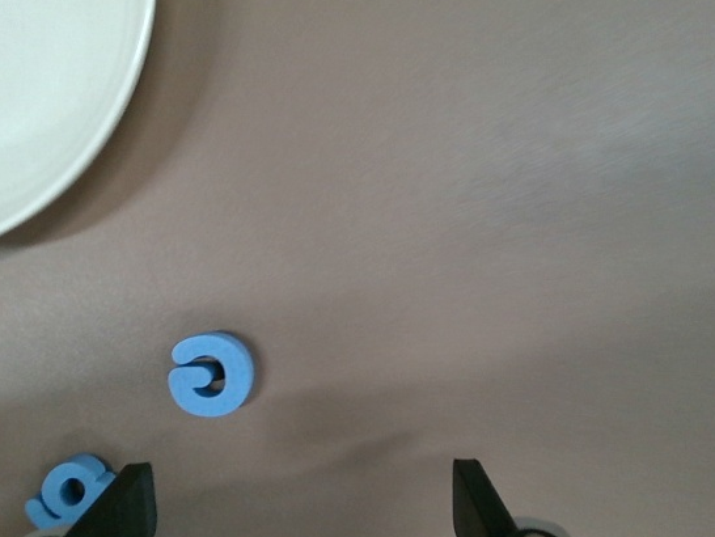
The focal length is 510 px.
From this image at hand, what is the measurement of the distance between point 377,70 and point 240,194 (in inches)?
2.67

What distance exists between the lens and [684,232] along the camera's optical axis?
185 mm

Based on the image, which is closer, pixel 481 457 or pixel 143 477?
pixel 143 477

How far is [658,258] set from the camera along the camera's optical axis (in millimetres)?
186

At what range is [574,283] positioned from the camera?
187 millimetres

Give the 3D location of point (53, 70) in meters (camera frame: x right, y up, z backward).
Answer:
(-0.115, 0.075, -0.188)

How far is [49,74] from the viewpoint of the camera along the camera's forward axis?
18.8cm

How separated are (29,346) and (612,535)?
0.776ft

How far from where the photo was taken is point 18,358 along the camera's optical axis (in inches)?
7.66

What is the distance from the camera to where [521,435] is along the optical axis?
18.9 cm

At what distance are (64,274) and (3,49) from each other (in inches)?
3.48

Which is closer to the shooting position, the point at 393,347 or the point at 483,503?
the point at 483,503

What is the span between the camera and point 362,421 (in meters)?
0.19

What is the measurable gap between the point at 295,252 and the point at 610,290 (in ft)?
0.38

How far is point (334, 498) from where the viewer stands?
19.2 cm

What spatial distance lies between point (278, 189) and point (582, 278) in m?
0.12

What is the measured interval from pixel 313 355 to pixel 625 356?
114 mm

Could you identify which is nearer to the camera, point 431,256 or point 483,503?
point 483,503

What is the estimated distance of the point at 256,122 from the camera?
0.19 metres

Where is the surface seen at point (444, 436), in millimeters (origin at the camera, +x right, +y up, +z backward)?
(33, -63, -190)

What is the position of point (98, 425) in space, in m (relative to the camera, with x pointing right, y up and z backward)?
(-0.103, -0.062, -0.194)
